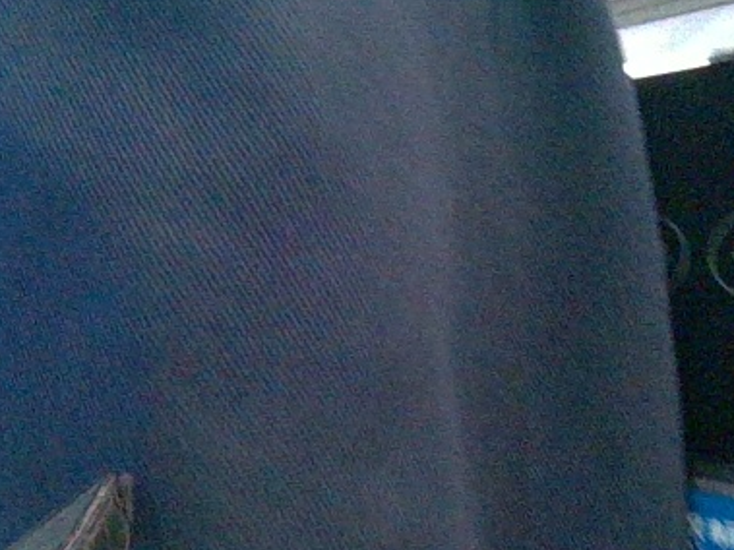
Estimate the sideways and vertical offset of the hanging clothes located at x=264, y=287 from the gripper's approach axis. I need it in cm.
left: 2.1 cm / up: 2.1 cm
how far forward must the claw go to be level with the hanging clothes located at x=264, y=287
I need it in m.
0.015 m
